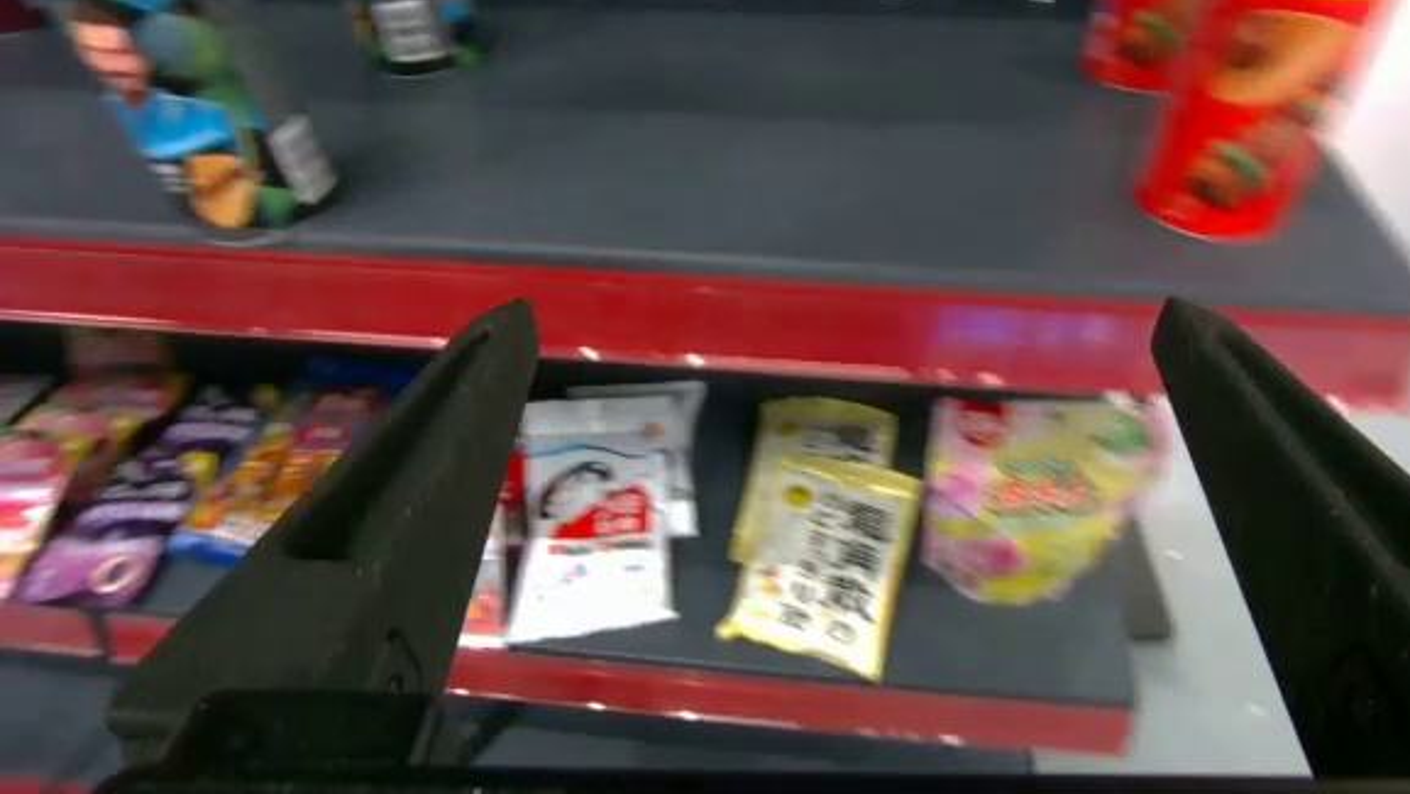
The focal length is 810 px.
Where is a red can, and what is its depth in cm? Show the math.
Location: (1235, 150)
Edges: (1198, 34), (1337, 88)
Apparent size = √((1337 - 1198)² + (88 - 34)²) = 149 px
Actual size ≈ 5.7 cm
Depth = focal length × actual size / apparent size = 810 × 5.7 / 149 = 31.0 cm
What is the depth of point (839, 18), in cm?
56.3
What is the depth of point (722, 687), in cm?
66.8
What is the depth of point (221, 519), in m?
0.732
